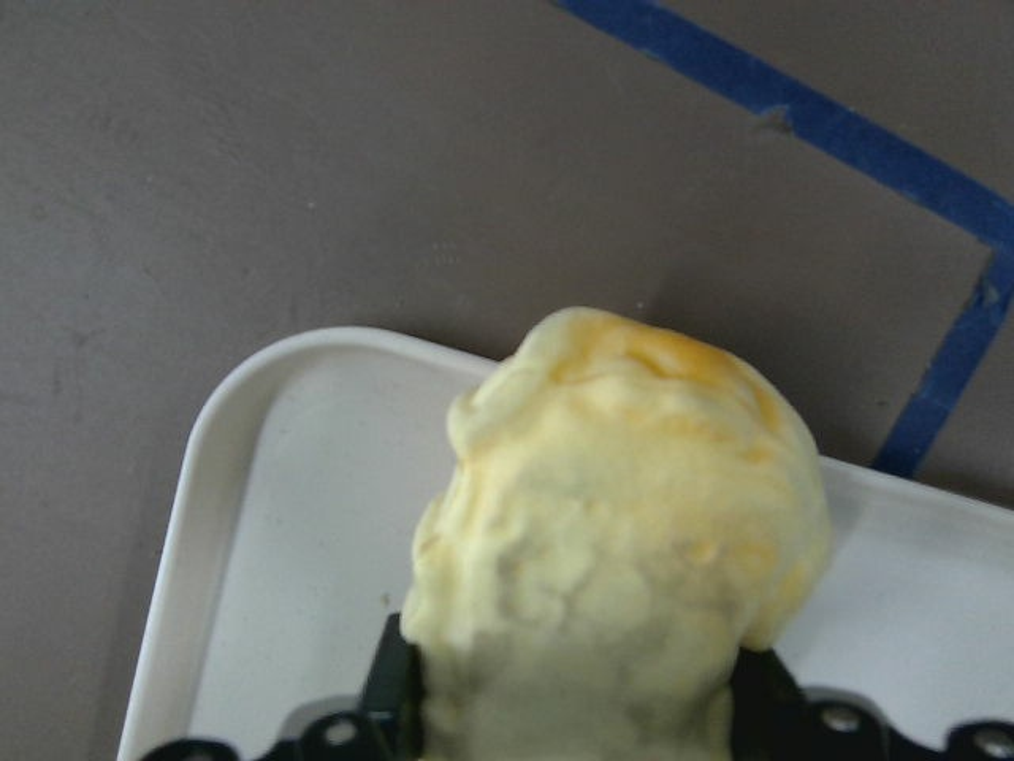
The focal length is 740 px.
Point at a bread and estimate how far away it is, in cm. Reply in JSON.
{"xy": [628, 530], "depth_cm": 11.8}
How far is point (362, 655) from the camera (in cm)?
16.3
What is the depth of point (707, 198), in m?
0.153
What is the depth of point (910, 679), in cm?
16.5
